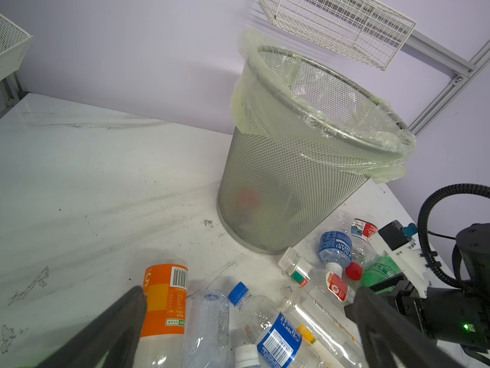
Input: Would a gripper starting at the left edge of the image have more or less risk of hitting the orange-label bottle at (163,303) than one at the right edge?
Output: more
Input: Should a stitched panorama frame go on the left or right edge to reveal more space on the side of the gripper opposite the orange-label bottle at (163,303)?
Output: right
